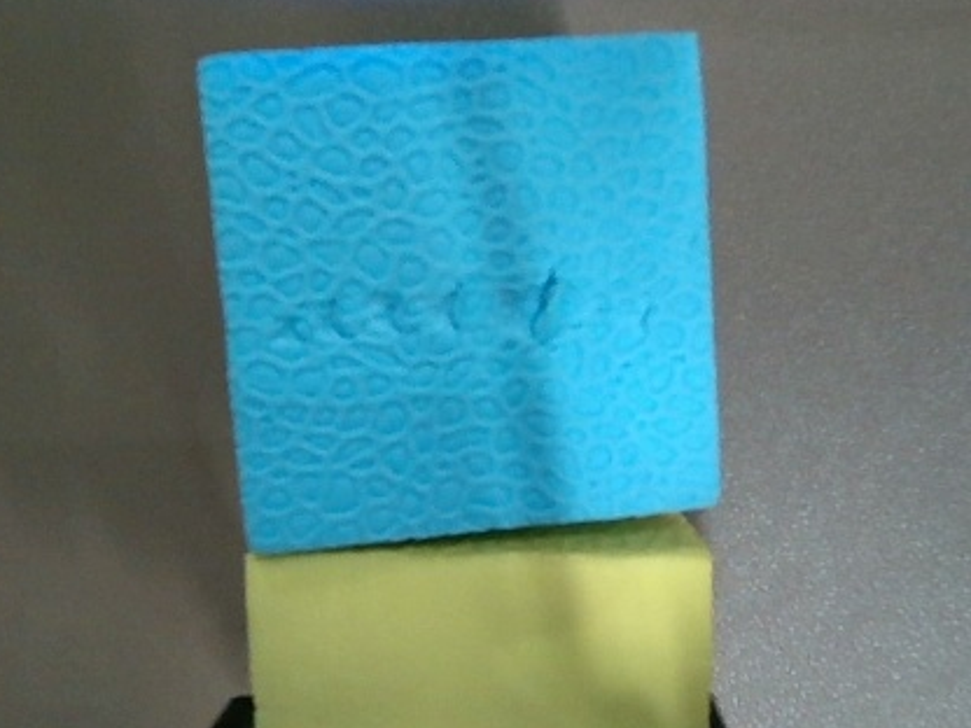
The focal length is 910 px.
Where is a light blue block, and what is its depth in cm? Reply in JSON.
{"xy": [463, 229], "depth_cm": 10.9}
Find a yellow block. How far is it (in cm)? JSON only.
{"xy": [484, 708], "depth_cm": 11.8}
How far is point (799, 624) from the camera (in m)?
0.177
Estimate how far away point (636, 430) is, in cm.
11.2
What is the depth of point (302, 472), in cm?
11.1
